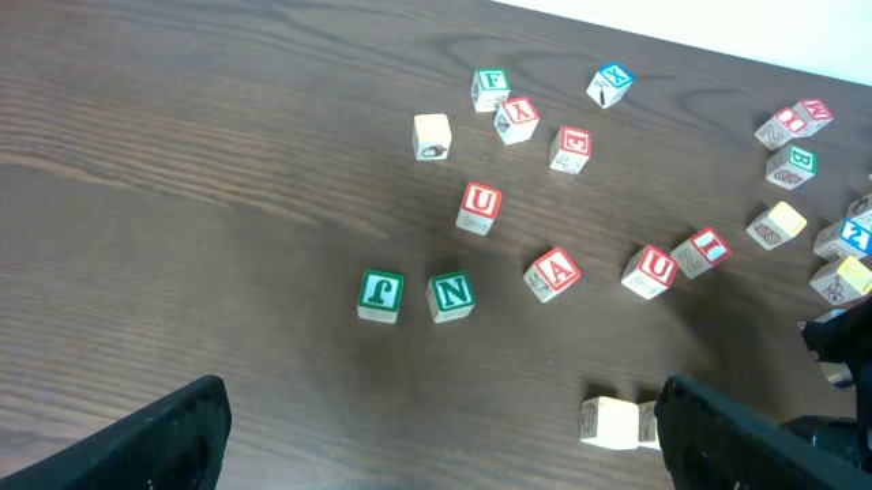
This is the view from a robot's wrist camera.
Prompt: Determine whether the green-faced cube located at 379,298 is narrower than 2 inches. True or false?
Response: True

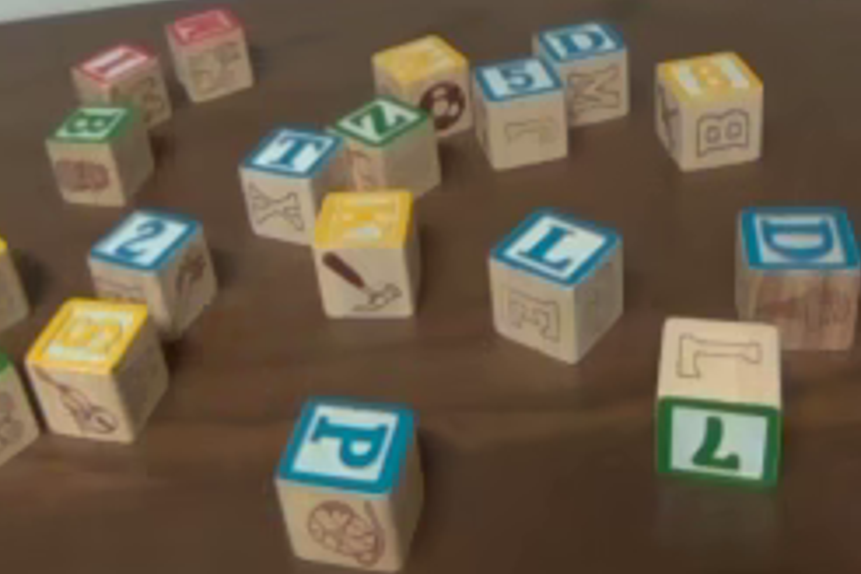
Prompt: Determine whether the yellow-topped cube located at 92,358 is narrower than 4 inches. True or false?
Response: True

